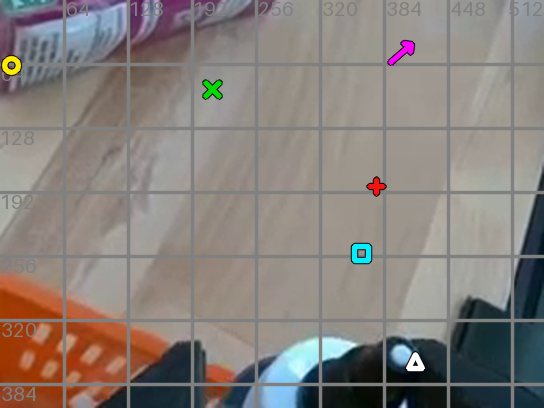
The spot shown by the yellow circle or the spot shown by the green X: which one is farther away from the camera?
the spot shown by the green X
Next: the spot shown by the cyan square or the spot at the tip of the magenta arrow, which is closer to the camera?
the spot shown by the cyan square
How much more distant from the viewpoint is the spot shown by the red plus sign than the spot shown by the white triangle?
~182 mm
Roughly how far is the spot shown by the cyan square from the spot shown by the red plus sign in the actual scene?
~30 mm
